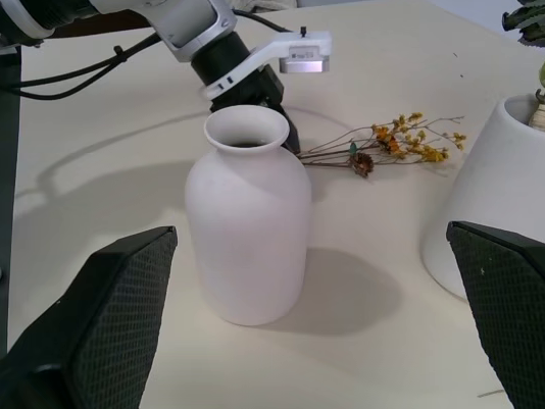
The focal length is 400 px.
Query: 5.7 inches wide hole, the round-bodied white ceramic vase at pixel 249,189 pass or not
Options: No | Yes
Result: Yes
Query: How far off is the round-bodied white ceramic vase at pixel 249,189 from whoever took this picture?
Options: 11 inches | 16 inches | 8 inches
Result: 8 inches
